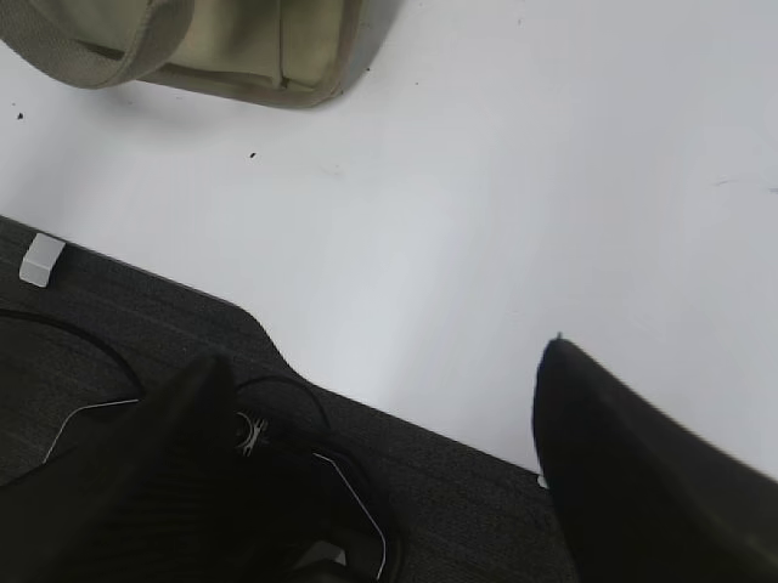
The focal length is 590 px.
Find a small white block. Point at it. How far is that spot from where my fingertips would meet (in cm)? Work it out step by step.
Where the fingertips would meet: pixel (386, 394), depth ≈ 12.1 cm
Small white block: pixel (44, 259), depth ≈ 110.2 cm
Ahead = object depth - fingertip depth = 110.2 - 12.1 = 98.1 cm
Right of the fingertips ≈ -63.5 cm
Down from the fingertips ≈ -4.4 cm
Total distance = √(ahead² + right² + down²) = √(98.1² + (-63.5)² + (-4.4)²) = 116.9 cm
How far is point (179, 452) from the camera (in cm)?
9.2
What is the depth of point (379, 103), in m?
0.356
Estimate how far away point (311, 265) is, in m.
0.331
